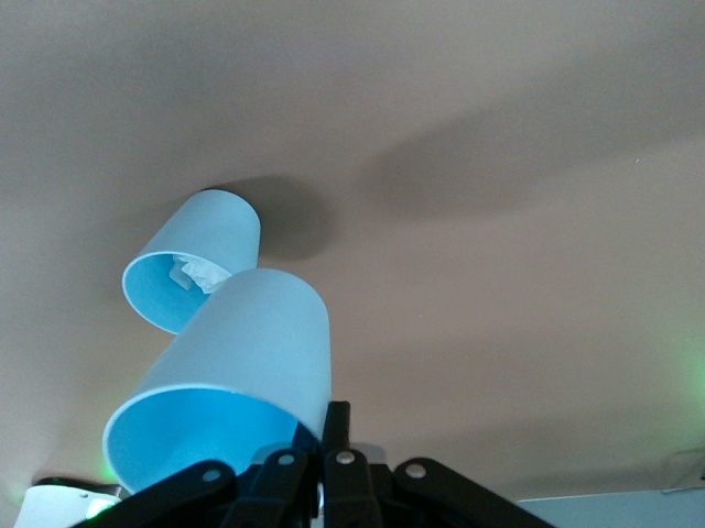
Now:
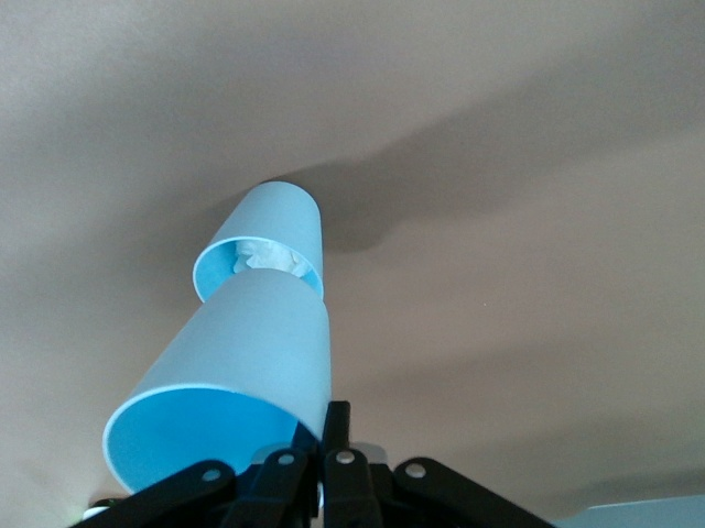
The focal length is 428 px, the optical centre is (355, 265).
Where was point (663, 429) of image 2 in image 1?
[586, 437]
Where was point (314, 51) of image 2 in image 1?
[257, 69]
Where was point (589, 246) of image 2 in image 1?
[520, 270]
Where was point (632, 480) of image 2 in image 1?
[558, 480]
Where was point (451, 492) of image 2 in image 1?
on the gripper
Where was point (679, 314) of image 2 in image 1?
[600, 336]
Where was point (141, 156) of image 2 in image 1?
[84, 154]
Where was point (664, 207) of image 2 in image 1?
[588, 240]
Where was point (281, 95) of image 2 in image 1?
[225, 107]
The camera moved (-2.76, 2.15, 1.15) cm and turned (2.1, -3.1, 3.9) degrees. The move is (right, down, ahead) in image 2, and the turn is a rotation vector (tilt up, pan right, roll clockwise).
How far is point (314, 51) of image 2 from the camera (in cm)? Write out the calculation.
Same point in image 1: (257, 69)
Lens distortion: small
With the camera's turn undone = (257, 69) rotated by (-2.1, 3.1, -3.9) degrees = (270, 96)
Parallax in y = 96 - 51 = 45 px
Pixels from centre = 96 - 265 = -169 px
Depth = (focal length * move down - pixels from centre * move ahead) / parallax = (428 * 2.15 - (-169) * 1.15) / 45 = (920.2 - (-194.35)) / 45 = 1114.55 / 45 = 24.8 cm
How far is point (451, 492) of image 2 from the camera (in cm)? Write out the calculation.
Same point in image 1: it moves with the camera, so can't triangulate
Estimated depth ~ 10.0 cm
